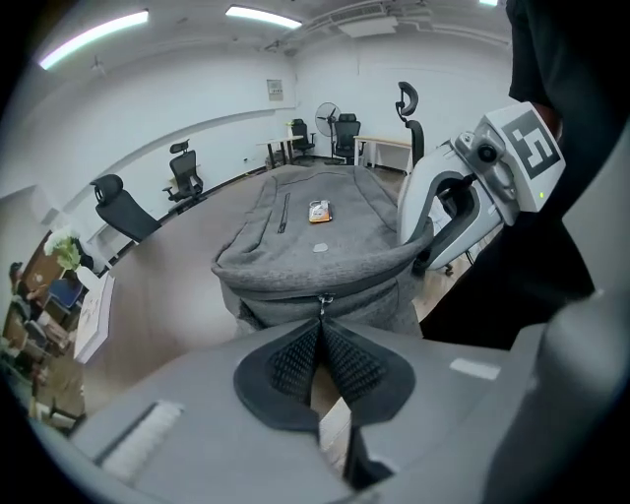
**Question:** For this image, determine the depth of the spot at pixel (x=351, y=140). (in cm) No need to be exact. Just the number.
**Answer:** 256

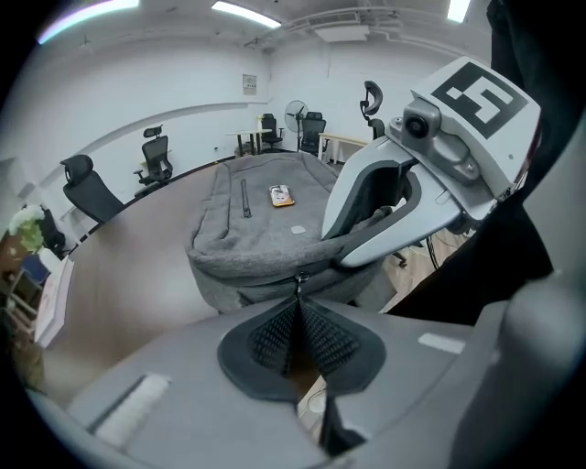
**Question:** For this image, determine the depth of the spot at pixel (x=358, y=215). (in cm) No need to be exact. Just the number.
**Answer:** 13

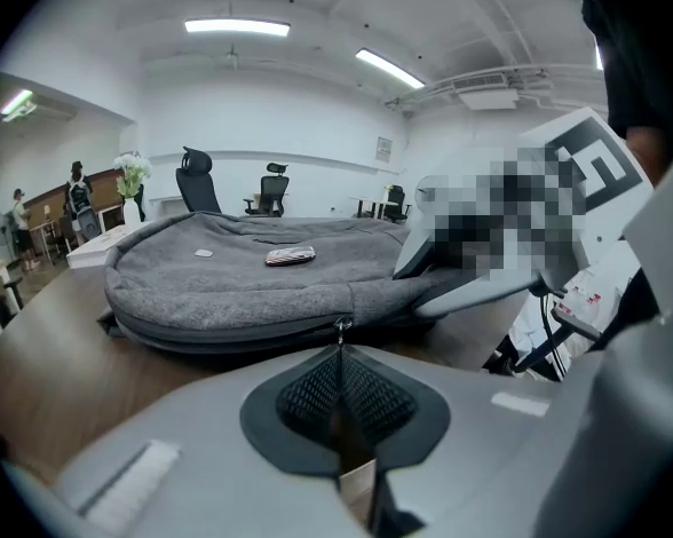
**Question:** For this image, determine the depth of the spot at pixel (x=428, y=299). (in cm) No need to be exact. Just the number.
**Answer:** 12

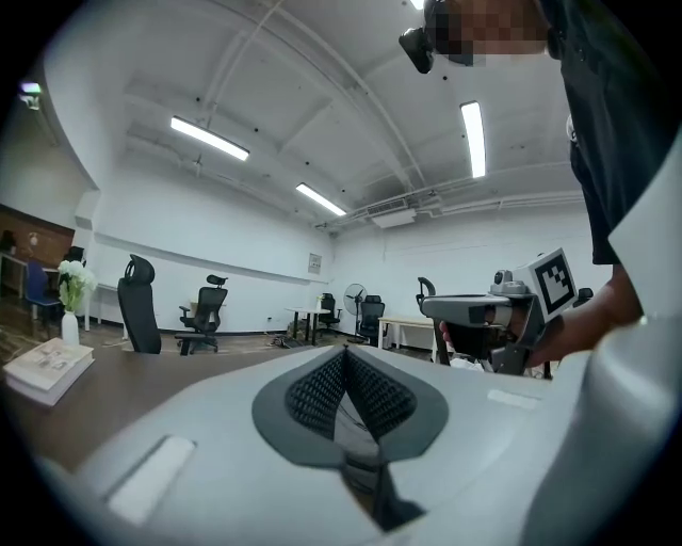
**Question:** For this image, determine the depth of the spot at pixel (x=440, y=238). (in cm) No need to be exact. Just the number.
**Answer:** 315

